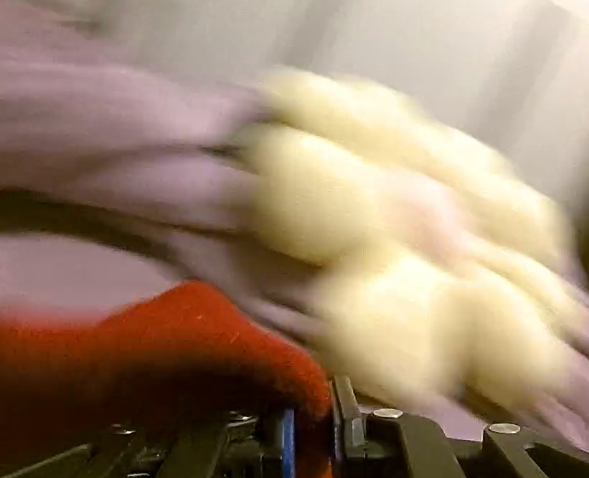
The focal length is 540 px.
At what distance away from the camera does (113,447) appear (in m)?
0.09

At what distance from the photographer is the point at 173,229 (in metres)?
0.57

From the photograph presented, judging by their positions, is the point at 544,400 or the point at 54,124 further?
the point at 544,400

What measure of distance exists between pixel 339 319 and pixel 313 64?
161.9 cm

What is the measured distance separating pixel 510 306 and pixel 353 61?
1.55 metres

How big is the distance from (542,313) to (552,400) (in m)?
0.11

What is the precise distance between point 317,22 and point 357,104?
4.570ft

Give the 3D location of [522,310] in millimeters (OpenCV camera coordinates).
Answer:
(275, 85, 606)

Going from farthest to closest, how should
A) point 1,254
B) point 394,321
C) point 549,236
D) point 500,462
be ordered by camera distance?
point 549,236 → point 394,321 → point 1,254 → point 500,462

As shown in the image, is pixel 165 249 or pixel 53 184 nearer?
pixel 53 184

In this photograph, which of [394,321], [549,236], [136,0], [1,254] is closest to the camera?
[1,254]

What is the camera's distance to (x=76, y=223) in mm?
572

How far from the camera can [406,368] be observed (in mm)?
530

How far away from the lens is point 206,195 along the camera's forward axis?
0.58 metres

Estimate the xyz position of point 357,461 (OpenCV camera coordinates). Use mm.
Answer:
(12, 43, 99)

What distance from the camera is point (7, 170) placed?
467mm

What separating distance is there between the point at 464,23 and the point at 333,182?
161.9 centimetres

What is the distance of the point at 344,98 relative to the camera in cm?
67.5

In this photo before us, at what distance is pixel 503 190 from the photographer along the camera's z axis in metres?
0.79

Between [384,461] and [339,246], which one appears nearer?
[384,461]

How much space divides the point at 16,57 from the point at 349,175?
1.248ft

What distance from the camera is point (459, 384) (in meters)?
0.60

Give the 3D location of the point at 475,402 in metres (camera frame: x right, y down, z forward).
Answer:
(0.214, 0.192, 0.592)
